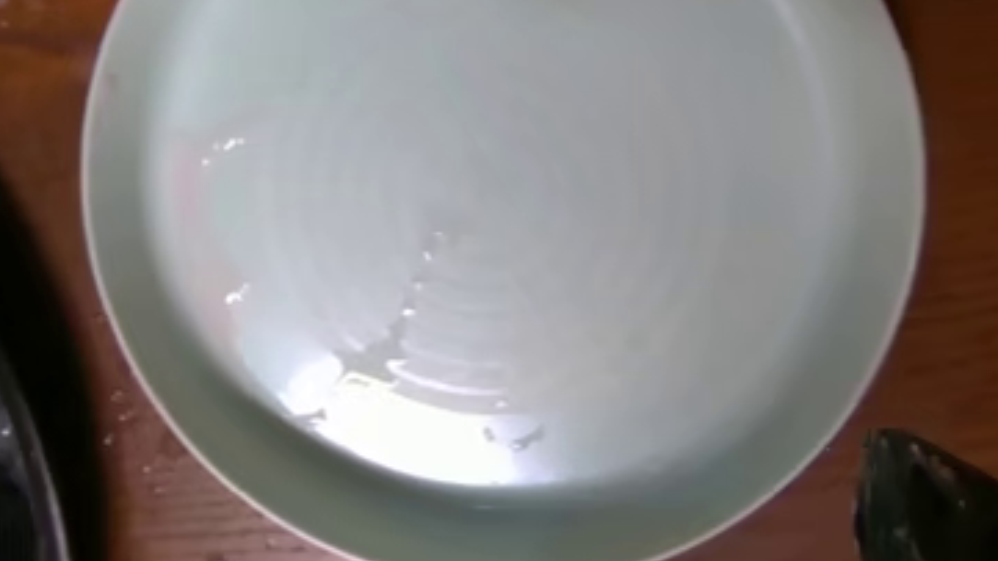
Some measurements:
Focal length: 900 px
The side of the gripper that the plate at pixel (x=504, y=189) is on is the right.
Ignoring sideways offset, the plate at pixel (x=504, y=189) is ahead of the fingertips along the gripper's pointing direction by 13.3 cm.
